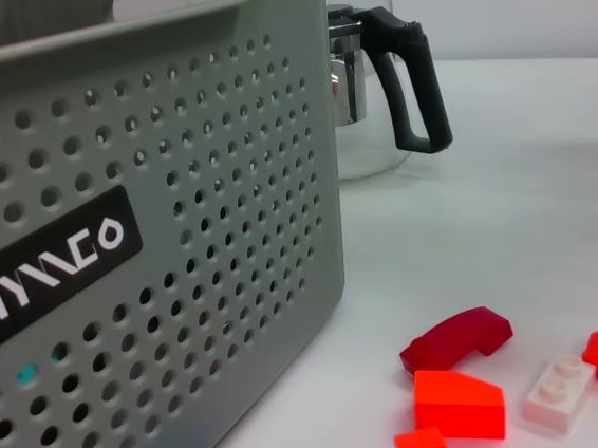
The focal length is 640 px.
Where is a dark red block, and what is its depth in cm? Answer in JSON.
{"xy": [455, 339], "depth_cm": 27.2}
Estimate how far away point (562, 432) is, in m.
0.23
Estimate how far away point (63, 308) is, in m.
0.17
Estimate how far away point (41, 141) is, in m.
0.16
